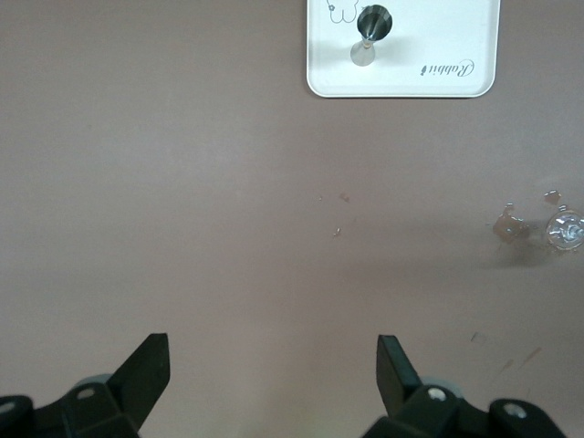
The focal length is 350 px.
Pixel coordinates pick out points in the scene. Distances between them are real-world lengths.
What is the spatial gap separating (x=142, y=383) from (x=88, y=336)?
0.65m

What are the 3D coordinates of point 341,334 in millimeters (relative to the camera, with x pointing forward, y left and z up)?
(646, -86, -204)

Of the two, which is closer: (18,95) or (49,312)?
(18,95)

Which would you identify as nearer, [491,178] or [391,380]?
[391,380]

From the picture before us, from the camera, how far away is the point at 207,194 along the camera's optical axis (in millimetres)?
622

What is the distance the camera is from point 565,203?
23.76 inches

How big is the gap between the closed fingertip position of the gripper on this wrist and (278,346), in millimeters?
517

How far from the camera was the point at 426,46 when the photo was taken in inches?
22.72

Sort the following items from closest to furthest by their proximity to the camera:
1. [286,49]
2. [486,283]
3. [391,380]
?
[391,380], [286,49], [486,283]

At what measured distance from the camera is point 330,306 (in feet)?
2.10

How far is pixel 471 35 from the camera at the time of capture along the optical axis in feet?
1.88

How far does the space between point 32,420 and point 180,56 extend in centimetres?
61.0

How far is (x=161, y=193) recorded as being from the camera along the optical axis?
62.4cm

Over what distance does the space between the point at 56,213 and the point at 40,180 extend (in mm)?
64

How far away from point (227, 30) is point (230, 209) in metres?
0.30

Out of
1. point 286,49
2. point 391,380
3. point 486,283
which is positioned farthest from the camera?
point 486,283

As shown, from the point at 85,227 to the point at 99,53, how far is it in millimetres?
303

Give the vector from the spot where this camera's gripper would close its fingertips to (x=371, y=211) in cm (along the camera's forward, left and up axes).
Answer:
(45.2, -14.4, 8.2)

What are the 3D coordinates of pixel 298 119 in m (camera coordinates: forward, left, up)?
(0.601, -0.007, 0.175)

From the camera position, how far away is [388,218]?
61.7cm

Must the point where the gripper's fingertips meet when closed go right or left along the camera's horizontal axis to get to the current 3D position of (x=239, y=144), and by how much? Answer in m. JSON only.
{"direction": "left", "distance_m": 0.085}

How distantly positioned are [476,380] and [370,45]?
624 millimetres

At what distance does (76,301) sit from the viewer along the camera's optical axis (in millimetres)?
655

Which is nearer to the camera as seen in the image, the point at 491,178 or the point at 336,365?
the point at 491,178

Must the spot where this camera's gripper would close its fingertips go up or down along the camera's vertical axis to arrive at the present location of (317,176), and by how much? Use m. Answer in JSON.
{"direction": "up", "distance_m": 0.142}

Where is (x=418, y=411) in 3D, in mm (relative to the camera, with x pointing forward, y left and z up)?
(97, -34, -52)

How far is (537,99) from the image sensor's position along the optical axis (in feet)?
1.91
